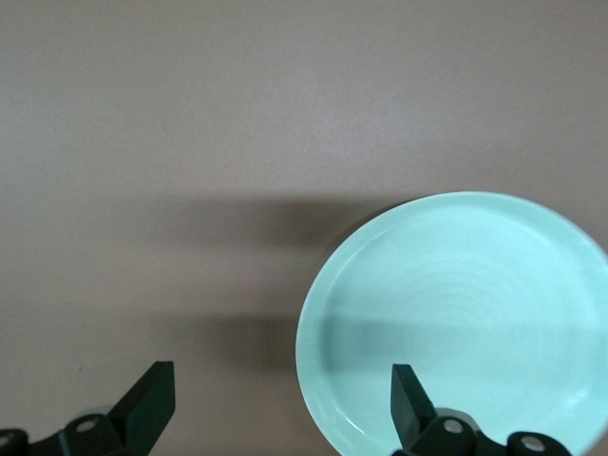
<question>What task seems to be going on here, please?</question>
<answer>The gripper seems to be getting ready to pick up a plate, or may have just put it down.</answer>
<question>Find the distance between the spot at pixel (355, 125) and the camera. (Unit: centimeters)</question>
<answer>20.7 cm.</answer>
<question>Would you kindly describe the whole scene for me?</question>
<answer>A round, pale mint-green plate lies on a plain greyish-beige surface at the lower right, with soft shadows stretching to its left. Two black gripper fingers reach in from the bottom edge, and the right one overlaps the plate. The rest of the surface looks empty.</answer>
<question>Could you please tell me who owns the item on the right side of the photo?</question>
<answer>I'm sorry, but the photo can't show who owns it.</answer>
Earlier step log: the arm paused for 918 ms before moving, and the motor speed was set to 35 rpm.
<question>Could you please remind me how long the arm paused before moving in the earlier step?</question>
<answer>It paused for 918 ms.</answer>
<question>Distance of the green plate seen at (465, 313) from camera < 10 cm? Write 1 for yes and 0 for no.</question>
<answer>0</answer>
